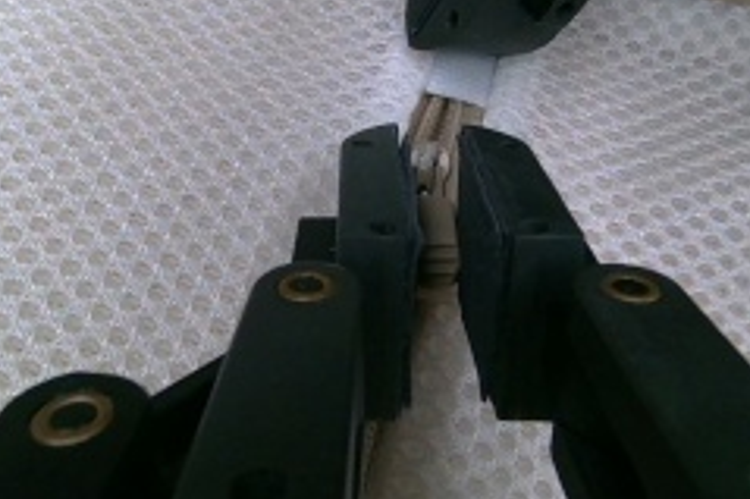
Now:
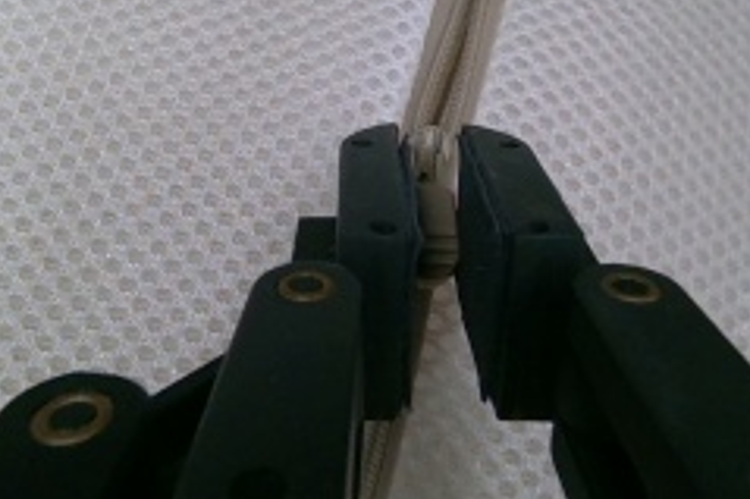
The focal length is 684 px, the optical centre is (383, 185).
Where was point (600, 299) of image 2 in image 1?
on the gripper
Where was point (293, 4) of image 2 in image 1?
[206, 236]
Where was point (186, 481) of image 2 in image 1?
on the gripper
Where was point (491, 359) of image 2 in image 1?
on the gripper
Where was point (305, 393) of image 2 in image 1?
on the gripper
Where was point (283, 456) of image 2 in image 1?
on the gripper
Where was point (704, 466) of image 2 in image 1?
on the gripper
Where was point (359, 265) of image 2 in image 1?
on the gripper
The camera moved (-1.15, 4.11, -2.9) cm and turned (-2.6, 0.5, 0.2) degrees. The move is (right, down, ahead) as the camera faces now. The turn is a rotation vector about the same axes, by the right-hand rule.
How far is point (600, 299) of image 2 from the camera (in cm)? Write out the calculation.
Match in image 1: it moves with the camera, so can't triangulate
Depth by eye ≈ 7.0 cm
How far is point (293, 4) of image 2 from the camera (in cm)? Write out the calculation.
Match in image 1: (206, 236)
Lens distortion: small
Without the rotation = (206, 236) rotated by (2.6, -0.5, -0.2) degrees = (200, 206)
Disparity in y = 206 - 4 = 202 px
Pixels from centre = 206 - 185 = 21 px
Depth = (focal length · move down - pixels from centre · move ahead) / disparity = (684 · 4.11 - 21 · (-2.9)) / 202 = (2811.24 - (-60.9)) / 202 = 2872.14 / 202 = 14.2 cm
